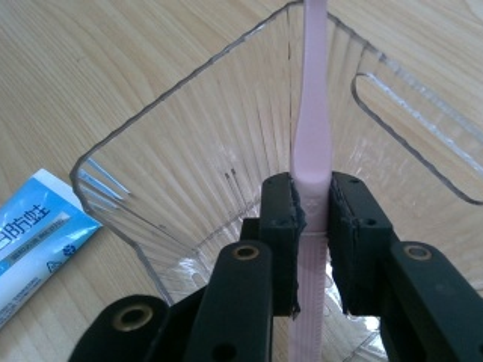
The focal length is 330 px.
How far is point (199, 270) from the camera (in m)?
0.18
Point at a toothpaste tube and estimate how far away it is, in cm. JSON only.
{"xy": [38, 228], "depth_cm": 18.1}
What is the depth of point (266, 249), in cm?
7.1
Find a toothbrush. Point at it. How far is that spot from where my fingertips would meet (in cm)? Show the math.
Where the fingertips would meet: pixel (307, 199), depth ≈ 11.2 cm
Toothbrush: pixel (311, 141), depth ≈ 9.2 cm
Ahead = object depth − fingertip depth = 9.2 − 11.2 = -2.0 cm
Right of the fingertips ≈ 0.0 cm
Down from the fingertips ≈ -1.8 cm
Straight-line distance = √(ahead² + right² + down²) = √((-2.0)² + 0.0² + (-1.8)²) = 2.7 cm
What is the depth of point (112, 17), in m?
0.27
